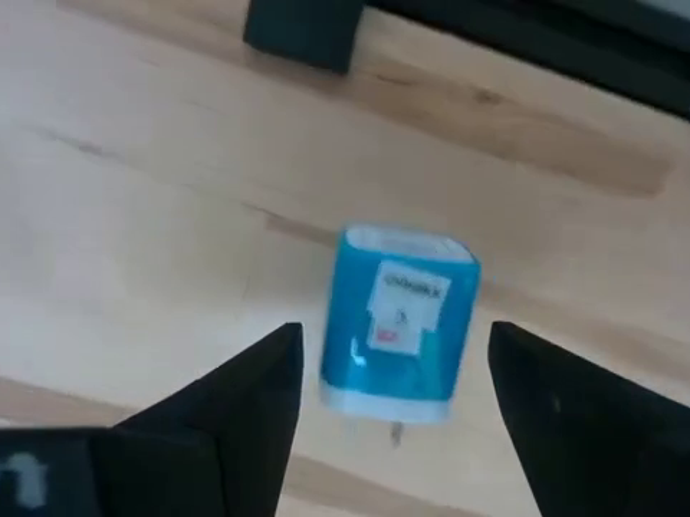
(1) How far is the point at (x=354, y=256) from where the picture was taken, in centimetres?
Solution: In camera coordinates, the point at (x=354, y=256) has a depth of 10.0 cm.
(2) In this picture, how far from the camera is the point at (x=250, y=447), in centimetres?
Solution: The distance from the camera to the point at (x=250, y=447) is 7.1 cm.
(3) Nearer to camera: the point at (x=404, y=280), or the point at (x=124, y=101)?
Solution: Of the point at (x=404, y=280) and the point at (x=124, y=101), nearest the camera position is the point at (x=404, y=280).
